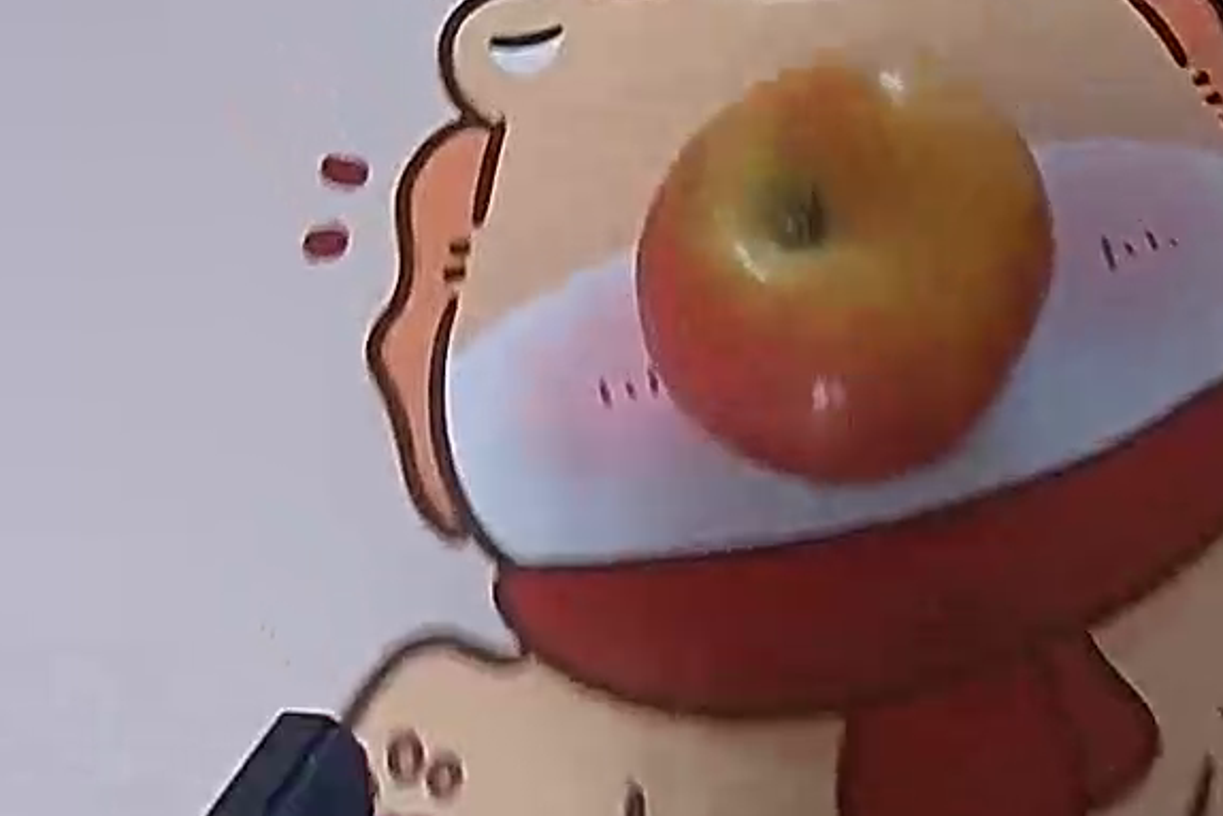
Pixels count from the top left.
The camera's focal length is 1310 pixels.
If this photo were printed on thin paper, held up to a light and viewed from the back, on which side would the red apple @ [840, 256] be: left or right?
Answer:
left
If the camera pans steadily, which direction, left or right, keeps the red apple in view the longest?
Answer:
right
